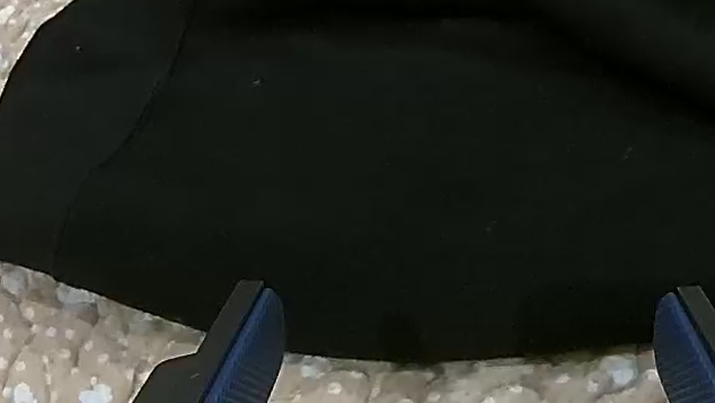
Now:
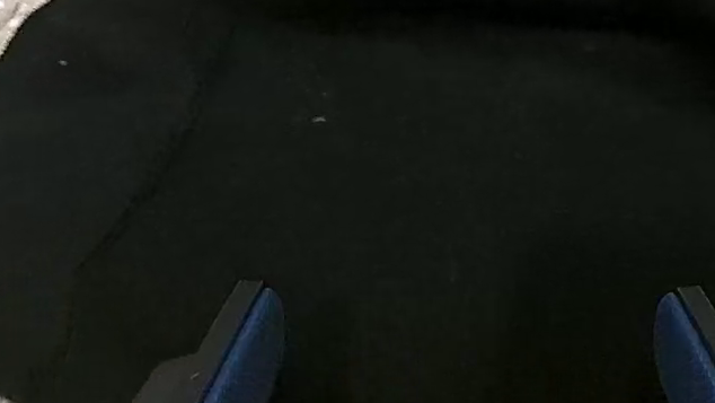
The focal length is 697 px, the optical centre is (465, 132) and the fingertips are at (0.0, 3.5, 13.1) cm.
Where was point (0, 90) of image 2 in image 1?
[21, 80]
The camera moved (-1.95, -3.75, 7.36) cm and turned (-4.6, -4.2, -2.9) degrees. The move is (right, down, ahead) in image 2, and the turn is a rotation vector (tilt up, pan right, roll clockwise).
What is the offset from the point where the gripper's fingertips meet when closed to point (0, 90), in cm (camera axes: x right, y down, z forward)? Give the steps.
Match in image 1: (21, 80)
Lens distortion: too large to triangulate
Depth by eye ≈ 16.0 cm
Right of the camera ≈ -12.7 cm
Down from the camera ≈ -1.1 cm
From the fingertips = (right, down, depth) - fingertips = (-12.7, -1.1, 16.0) - (0.0, 3.5, 13.1) = (-12.7, -4.6, 2.9) cm
Between the fingers? no
